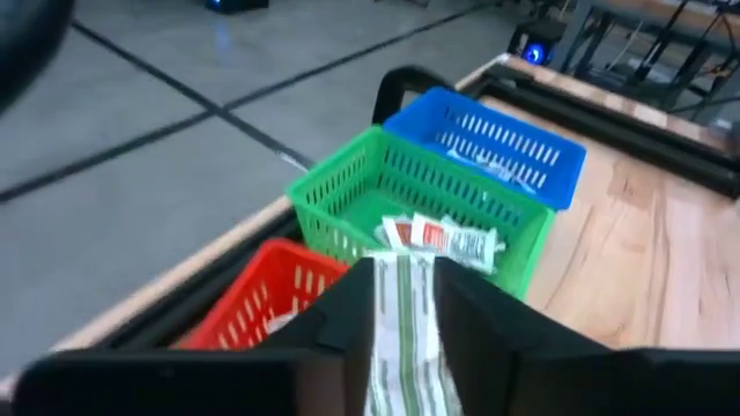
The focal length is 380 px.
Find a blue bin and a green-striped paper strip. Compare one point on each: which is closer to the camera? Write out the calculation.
Blue bin: pixel (458, 128), depth ≈ 38.0 cm
Green-striped paper strip: pixel (412, 386), depth ≈ 17.8 cm
Compare the depths: 17.8 < 38.0
Closer: green-striped paper strip
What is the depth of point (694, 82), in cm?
241.7
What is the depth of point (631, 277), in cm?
29.9
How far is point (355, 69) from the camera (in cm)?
254.0
